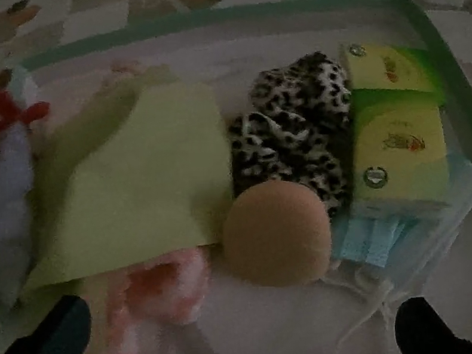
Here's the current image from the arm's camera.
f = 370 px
If the camera turned away from the light green cloth seen at (131, 183) by mistake, from which edge of the view would the light green cloth seen at (131, 183) leave, left or right?
A) left
B) right
A)
If the light green cloth seen at (131, 183) slid sideways at a constant speed, which way, left or right, would get it out of the photo later?
A) left
B) right
B)
